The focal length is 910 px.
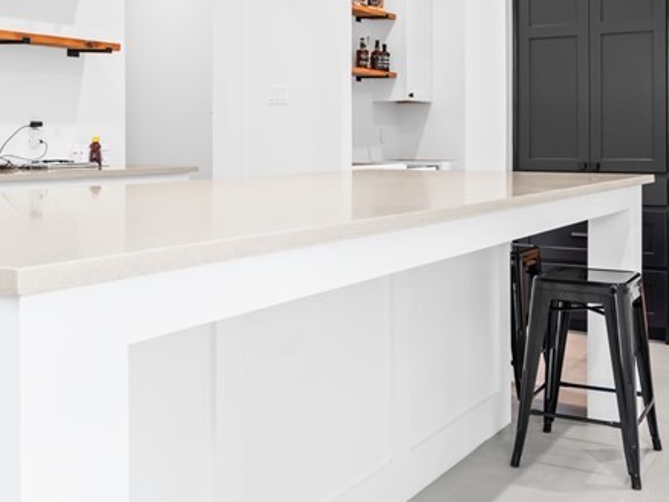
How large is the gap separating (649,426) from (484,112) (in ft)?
7.99

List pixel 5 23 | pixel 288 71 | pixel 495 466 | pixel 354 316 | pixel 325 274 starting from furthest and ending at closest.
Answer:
pixel 288 71, pixel 5 23, pixel 495 466, pixel 354 316, pixel 325 274

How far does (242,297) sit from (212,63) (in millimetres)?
5143

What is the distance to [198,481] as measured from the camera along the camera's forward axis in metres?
1.82

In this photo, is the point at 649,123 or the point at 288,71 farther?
the point at 288,71

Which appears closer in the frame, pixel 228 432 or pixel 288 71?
pixel 228 432

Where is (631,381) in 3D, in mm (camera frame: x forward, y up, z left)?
(2734, -377, -875)

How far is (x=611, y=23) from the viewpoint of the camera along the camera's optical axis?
475 cm

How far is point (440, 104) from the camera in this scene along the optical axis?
7.01 m

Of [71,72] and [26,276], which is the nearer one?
[26,276]

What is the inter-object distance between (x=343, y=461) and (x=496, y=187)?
0.83 metres

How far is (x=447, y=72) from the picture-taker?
6.94 metres

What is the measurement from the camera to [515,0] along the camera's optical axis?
5.03m

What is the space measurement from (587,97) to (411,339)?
271 centimetres

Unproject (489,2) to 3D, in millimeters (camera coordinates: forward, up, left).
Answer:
(5022, 1418, -878)

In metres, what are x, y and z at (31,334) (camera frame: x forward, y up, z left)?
(0.97, -0.08, 0.32)

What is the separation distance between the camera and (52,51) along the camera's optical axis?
451 cm

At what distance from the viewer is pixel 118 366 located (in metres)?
1.10

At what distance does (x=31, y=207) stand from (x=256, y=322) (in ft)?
1.75

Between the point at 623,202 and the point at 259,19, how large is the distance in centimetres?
321

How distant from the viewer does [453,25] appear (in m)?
6.88

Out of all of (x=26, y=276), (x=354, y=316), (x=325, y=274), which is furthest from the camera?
(x=354, y=316)

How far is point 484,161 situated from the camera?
5.16m
